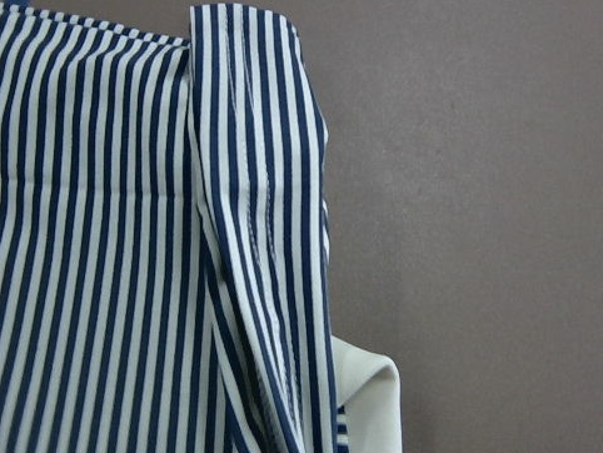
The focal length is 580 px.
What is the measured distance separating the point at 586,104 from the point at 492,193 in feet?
0.23

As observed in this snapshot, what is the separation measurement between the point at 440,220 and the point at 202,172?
9.8 centimetres

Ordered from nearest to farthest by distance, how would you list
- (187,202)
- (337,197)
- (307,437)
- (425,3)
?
(307,437) < (187,202) < (337,197) < (425,3)

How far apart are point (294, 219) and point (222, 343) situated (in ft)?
0.16

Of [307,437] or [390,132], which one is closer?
[307,437]

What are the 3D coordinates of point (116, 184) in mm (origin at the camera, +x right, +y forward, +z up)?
(-68, 210, 15)

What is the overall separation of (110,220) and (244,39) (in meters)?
0.09

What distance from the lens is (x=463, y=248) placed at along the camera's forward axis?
231mm

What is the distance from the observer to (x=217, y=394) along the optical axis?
190mm

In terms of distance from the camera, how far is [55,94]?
212mm

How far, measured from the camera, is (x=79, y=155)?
21.1 cm

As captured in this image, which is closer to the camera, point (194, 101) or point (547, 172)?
point (194, 101)

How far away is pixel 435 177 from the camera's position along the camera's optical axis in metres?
0.24

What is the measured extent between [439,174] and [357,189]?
36mm

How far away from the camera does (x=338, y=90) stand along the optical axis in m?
0.25

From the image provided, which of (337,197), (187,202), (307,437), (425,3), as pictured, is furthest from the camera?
(425,3)

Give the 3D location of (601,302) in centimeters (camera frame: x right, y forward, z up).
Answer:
(11.9, 23.2, -3.0)

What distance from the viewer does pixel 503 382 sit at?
21.5cm

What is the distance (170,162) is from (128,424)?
91mm

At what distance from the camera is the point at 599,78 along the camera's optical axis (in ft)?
0.89

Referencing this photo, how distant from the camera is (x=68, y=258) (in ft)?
0.65

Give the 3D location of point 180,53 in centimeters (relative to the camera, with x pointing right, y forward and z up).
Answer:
(-4.8, 22.7, 6.8)

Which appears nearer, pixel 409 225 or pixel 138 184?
pixel 138 184
